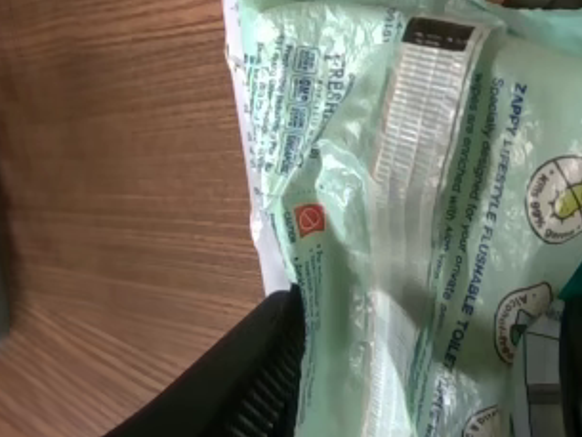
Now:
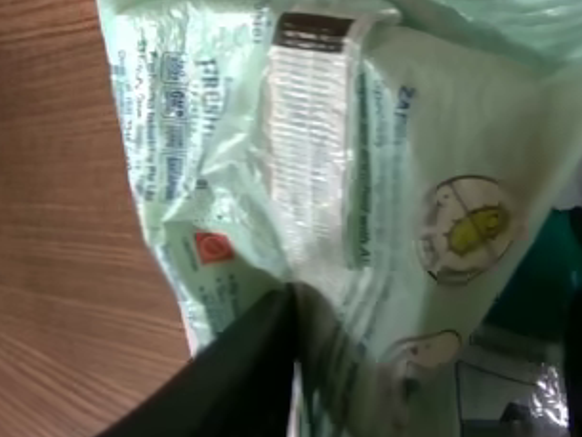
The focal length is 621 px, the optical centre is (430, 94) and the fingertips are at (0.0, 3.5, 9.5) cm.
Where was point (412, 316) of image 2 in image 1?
[514, 271]
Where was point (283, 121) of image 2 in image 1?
[402, 105]
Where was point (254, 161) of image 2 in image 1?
[368, 139]
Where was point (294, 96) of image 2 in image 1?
[416, 85]
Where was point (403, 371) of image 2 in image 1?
[515, 317]
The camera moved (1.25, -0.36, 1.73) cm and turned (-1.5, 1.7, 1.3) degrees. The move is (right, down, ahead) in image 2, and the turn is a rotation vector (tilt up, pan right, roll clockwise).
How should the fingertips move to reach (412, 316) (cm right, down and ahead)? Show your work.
Same point in image 1: (514, 271)
Lens distortion: small
Without the rotation = (514, 271) rotated by (1.5, -1.7, -1.3) degrees = (499, 251)
Shift in x = 499 − 412 = 87 px
Pixels from centre = 499 − 430 = 69 px
Depth = (focal length × move right − pixels from centre × move ahead) / shift = (621 × 1.25 − 69 × 1.73) / 87 = (776.25 − 119.37) / 87 = 656.88 / 87 = 7.6 cm
Right of the camera = (x − centre x) × depth / focal length = (412 − 430) × 7.6 / 621 = -0.2 cm
Down from the camera = (y − centre y) × depth / focal length = (316 − 94) × 7.6 / 621 = 2.7 cm
Offset = (right, down, depth) − fingertips = (-0.2, 2.7, 7.6) − (0.0, 3.5, 9.5) = (-0.2, -0.8, -1.9) cm
Between the fingers? maybe
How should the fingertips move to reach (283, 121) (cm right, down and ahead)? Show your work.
Same point in image 1: (402, 105)
Lens distortion: small
Without the rotation = (402, 105) rotated by (1.5, -1.7, -1.3) degrees = (384, 90)
Shift in x = 384 − 283 = 101 px
Pixels from centre = 384 − 430 = -46 px
Depth = (focal length × move right − pixels from centre × move ahead) / shift = (621 × 1.25 − (-46) × 1.73) / 101 = (776.25 − (-79.58)) / 101 = 855.83 / 101 = 8.5 cm
Right of the camera = (x − centre x) × depth / focal length = (283 − 430) × 8.5 / 621 = -2.0 cm
Down from the camera = (y − centre y) × depth / focal length = (121 − 94) × 8.5 / 621 = 0.4 cm
Offset = (right, down, depth) − fingertips = (-2.0, 0.4, 8.5) − (0.0, 3.5, 9.5) = (-2.0, -3.1, -1.0) cm
Between the fingers? no
